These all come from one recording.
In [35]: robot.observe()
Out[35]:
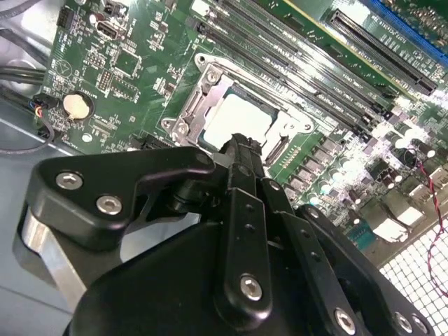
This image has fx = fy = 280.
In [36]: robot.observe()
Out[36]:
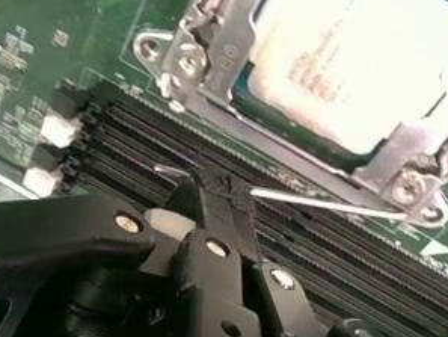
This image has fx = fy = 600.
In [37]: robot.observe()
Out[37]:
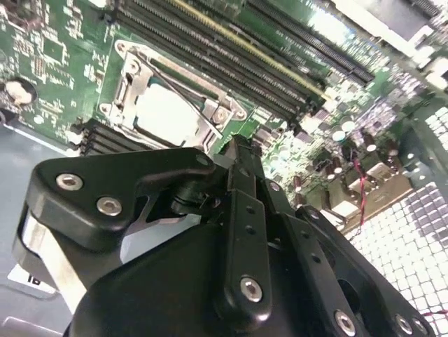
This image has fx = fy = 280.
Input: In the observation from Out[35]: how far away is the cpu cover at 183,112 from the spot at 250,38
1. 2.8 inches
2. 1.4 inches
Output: 1
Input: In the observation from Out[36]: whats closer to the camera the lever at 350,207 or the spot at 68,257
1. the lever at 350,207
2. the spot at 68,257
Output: 2
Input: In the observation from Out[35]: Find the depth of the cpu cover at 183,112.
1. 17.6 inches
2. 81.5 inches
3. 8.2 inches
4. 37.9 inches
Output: 3
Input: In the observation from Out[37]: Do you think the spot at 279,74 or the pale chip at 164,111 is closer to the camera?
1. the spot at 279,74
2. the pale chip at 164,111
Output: 1
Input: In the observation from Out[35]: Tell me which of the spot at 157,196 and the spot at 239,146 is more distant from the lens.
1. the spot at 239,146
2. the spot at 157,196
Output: 1
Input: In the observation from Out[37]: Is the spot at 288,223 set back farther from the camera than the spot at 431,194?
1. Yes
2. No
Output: 2
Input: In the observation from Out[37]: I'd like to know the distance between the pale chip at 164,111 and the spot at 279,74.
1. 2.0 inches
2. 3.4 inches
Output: 2
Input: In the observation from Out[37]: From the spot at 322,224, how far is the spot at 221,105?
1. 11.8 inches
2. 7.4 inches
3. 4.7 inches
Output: 3
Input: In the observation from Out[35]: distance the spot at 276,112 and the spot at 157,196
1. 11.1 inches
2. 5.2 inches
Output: 2
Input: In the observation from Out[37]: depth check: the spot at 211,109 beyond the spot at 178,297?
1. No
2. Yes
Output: 2
